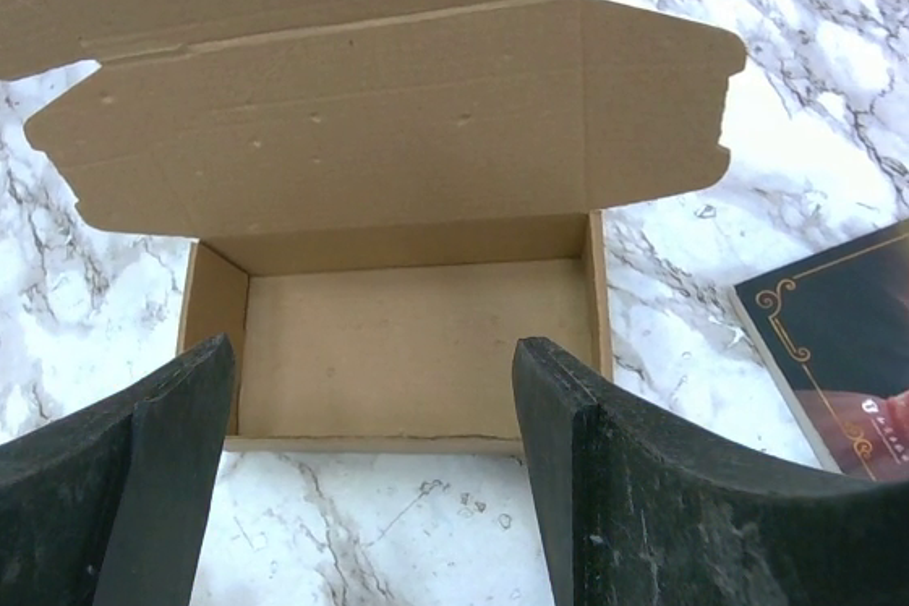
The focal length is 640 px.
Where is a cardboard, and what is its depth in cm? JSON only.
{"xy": [363, 88], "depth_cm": 22.3}
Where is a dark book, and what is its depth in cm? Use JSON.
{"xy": [828, 320], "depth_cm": 25.7}
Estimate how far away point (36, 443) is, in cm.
8.5
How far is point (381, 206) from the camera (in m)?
0.26
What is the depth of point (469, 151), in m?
0.24
